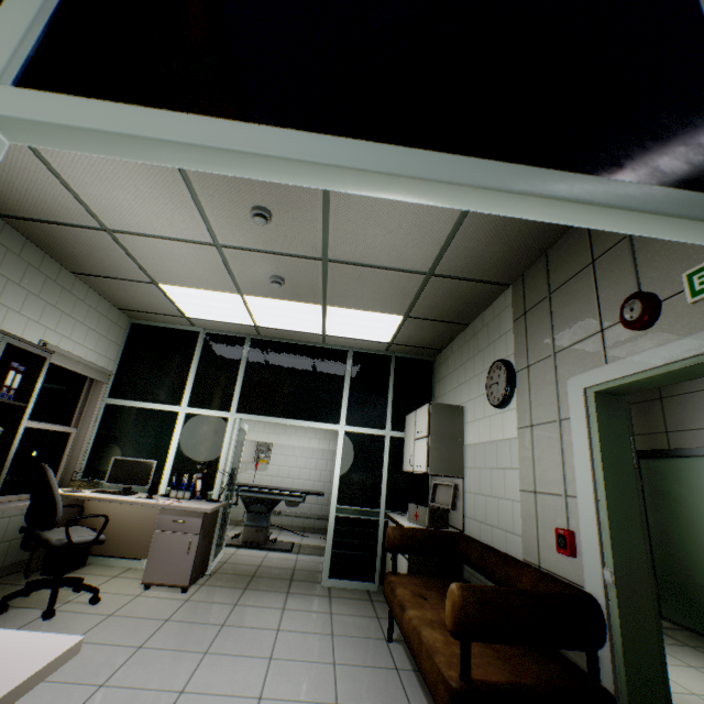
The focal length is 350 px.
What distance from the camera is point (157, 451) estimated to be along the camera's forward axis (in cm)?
490

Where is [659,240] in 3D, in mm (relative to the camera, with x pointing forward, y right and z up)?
(1829, 1598, 580)

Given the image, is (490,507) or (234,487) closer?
(490,507)

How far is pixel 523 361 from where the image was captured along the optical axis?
301 cm

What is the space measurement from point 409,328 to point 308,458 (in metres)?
5.11

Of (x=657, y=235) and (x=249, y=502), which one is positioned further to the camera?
(x=249, y=502)

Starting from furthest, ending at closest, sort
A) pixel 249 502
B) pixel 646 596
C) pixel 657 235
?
pixel 249 502 > pixel 646 596 > pixel 657 235

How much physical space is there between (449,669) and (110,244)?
13.9 ft

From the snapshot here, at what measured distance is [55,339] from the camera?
405cm

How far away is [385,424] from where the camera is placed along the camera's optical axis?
5.28m

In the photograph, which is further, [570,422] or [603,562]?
[570,422]

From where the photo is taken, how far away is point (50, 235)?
341 centimetres

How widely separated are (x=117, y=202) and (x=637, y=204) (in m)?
3.39

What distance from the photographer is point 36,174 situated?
262 centimetres

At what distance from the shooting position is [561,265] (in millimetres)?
2635

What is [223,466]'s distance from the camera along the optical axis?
489cm

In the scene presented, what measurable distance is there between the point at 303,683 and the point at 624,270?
343 centimetres

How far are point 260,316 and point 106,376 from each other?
2.38 metres

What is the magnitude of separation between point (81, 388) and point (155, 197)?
137 inches

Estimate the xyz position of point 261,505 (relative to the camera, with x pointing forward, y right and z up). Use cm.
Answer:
(634, -163, -276)

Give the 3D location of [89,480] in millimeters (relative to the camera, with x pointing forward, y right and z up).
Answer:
(4551, -3392, -1657)

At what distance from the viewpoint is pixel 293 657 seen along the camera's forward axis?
2801mm

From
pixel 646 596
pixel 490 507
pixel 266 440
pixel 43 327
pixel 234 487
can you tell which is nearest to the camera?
pixel 646 596
